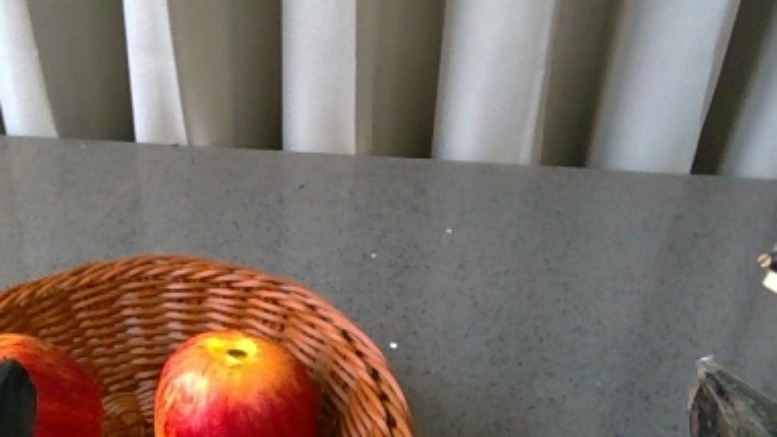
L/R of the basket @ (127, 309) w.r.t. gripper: left
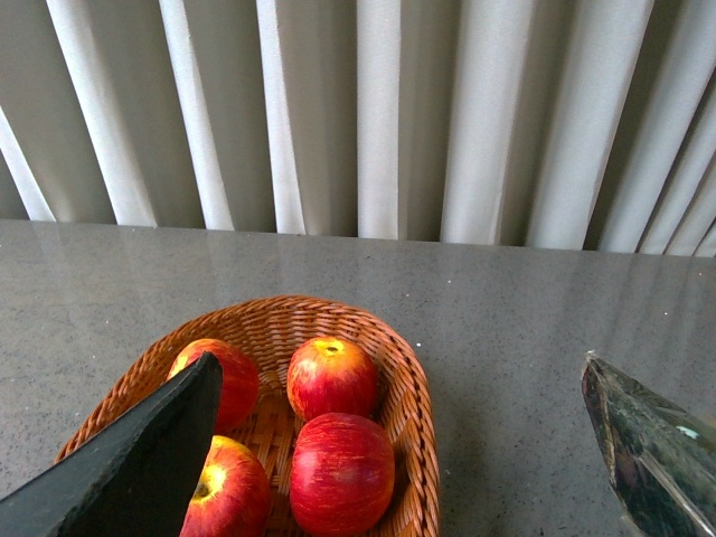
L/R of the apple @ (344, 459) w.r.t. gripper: left
